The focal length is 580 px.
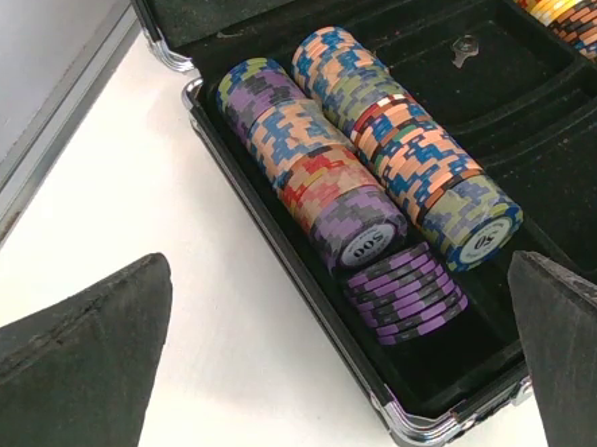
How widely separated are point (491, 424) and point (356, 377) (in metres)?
0.06

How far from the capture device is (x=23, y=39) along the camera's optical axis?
1.229 ft

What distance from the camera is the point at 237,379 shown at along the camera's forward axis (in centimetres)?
25.1

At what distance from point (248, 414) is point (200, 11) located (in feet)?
0.66

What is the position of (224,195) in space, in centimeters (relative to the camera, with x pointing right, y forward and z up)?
(-3.8, 30.4, 1.5)

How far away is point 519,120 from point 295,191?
135 mm

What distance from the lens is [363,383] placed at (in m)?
0.22

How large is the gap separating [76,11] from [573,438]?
0.42 m

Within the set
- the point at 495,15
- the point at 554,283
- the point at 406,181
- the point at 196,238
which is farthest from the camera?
the point at 495,15

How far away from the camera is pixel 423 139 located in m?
0.25

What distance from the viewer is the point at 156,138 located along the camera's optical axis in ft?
1.08

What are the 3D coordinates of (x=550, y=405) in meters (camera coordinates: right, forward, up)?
(0.053, 0.120, -0.039)

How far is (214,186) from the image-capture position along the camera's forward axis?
0.31 meters

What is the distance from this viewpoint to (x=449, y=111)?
311 millimetres

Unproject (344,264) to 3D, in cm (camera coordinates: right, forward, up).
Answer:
(1.9, 23.9, -1.7)

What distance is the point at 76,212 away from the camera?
0.31 metres

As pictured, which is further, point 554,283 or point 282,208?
point 282,208

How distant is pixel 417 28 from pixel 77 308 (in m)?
0.28

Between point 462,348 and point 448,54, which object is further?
point 448,54

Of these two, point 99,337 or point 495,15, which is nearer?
point 99,337

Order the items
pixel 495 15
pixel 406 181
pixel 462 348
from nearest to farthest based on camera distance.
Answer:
pixel 462 348, pixel 406 181, pixel 495 15

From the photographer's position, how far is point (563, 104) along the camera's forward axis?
30.2 cm

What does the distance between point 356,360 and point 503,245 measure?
0.300 feet
